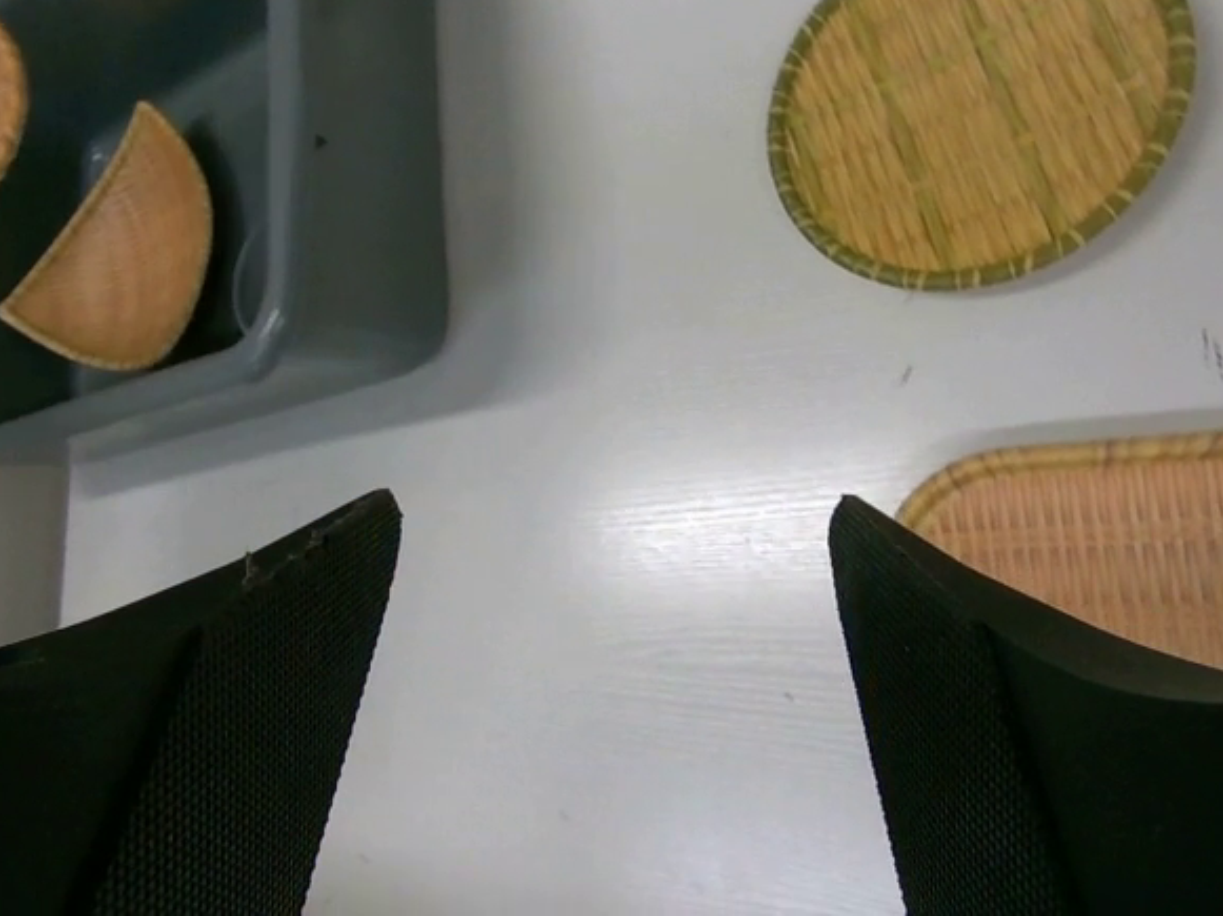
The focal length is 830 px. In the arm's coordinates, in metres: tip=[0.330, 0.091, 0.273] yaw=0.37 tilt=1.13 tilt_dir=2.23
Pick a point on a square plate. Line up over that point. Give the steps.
Square plate: at (1131, 538)
Where the gripper would land: (937, 536)
Error right in the image ~ 0.075 m
Error up in the image ~ -0.001 m
Image right, in the arm's axes = (cos(yaw), sin(yaw)) = (cos(0.37), sin(0.37)) = (0.932, 0.362)
Image up, in the arm's axes = (-sin(yaw), cos(yaw)) = (-0.362, 0.932)
Move = error right * image right + error up * image up = 0.075 * (0.932, 0.362) + (-0.001) * (-0.362, 0.932) = (0.070, 0.026) m
Goal = tip + move = (0.330, 0.091) + (0.070, 0.026) = (0.400, 0.117) m
Distance to move = sqrt(0.070**2 + 0.026**2) = 0.075 m
Lined up before moving (within 0.02 m)? 0.075 >= 0.02, so no
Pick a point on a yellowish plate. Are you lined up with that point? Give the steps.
Yellowish plate: at (977, 95)
Where the gripper would land: (937, 536)
Error right in the image ~ 0.033 m
Error up in the image ~ 0.195 m
Image right, in the arm's axes = (cos(yaw), sin(yaw)) = (cos(0.37), sin(0.37)) = (0.932, 0.362)
Image up, in the arm's axes = (-sin(yaw), cos(yaw)) = (-0.362, 0.932)
Move = error right * image right + error up * image up = 0.033 * (0.932, 0.362) + 0.195 * (-0.362, 0.932) = (-0.040, 0.194) m
Goal = tip + move = (0.330, 0.091) + (-0.040, 0.194) = (0.290, 0.285) m
Distance to move = sqrt((-0.040)**2 + 0.194**2) = 0.198 m
Lined up (within 0.02 m)? 0.198 >= 0.02, so no
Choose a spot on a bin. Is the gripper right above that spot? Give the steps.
Bin: at (352, 180)
Where the gripper would land: (937, 536)
Error right in the image ~ -0.275 m
Error up in the image ~ 0.195 m
Image right, in the arm's axes = (cos(yaw), sin(yaw)) = (cos(0.37), sin(0.37)) = (0.932, 0.362)
Image up, in the arm's axes = (-sin(yaw), cos(yaw)) = (-0.362, 0.932)
Move = error right * image right + error up * image up = -0.275 * (0.932, 0.362) + 0.195 * (-0.362, 0.932) = (-0.327, 0.082) m
Goal = tip + move = (0.330, 0.091) + (-0.327, 0.082) = (0.003, 0.173) m
Distance to move = sqrt((-0.327)**2 + 0.082**2) = 0.337 m
Lined up (within 0.02 m)? 0.337 >= 0.02, so no
